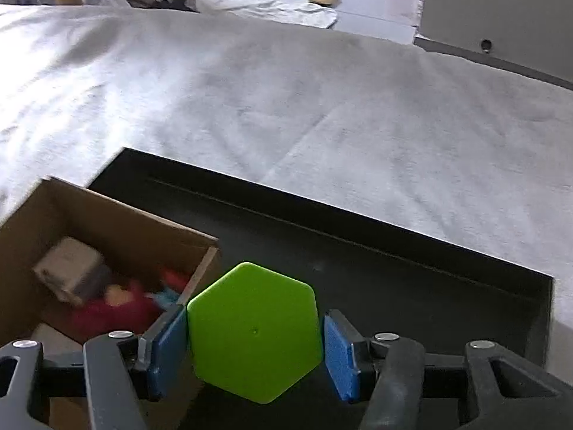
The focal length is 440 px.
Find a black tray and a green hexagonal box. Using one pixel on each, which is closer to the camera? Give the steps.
Black tray: pixel (450, 270), depth ≈ 32.9 cm
Green hexagonal box: pixel (252, 332), depth ≈ 13.3 cm
Comparison: 13.3 < 32.9
Closer to the camera: green hexagonal box
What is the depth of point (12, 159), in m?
0.478
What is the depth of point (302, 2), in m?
1.777
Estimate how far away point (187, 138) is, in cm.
48.3
